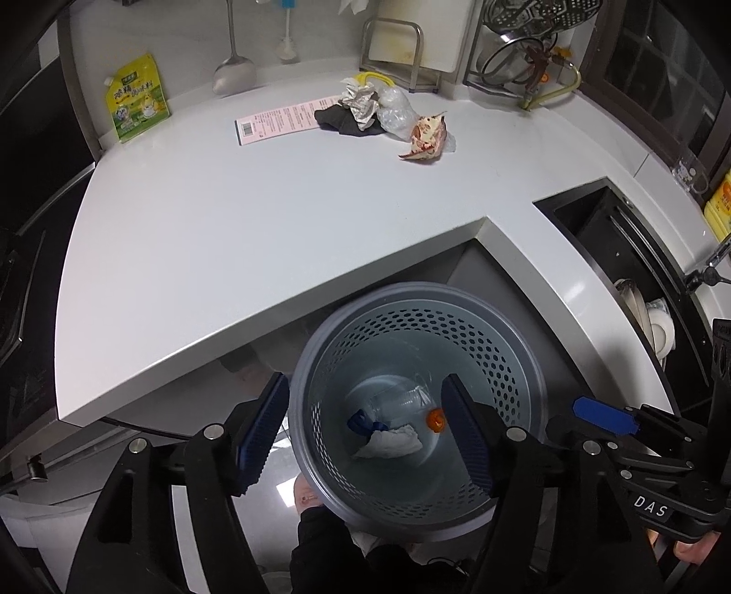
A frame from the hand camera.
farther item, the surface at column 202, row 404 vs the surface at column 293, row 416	The surface at column 202, row 404
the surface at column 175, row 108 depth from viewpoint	38.8 centimeters
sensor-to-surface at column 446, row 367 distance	40.3 centimeters
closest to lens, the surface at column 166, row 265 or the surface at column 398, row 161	The surface at column 166, row 265
